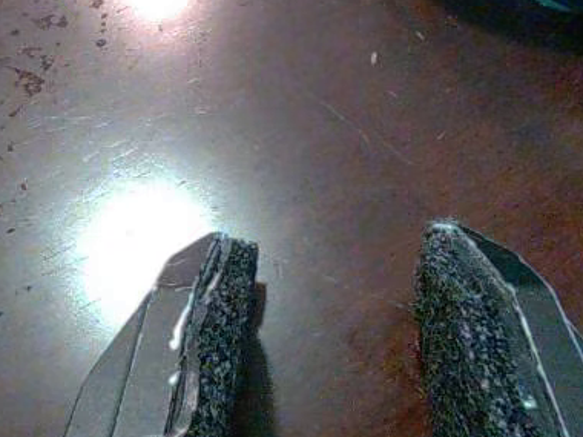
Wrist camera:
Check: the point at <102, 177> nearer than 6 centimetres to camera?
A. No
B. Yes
A
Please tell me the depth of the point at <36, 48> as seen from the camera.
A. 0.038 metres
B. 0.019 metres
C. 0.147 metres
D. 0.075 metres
C
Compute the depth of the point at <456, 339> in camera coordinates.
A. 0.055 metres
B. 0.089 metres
B
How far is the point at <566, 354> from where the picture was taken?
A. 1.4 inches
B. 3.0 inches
B
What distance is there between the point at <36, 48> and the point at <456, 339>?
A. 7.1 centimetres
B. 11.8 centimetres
B
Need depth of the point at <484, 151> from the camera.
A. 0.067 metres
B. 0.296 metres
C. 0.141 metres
C
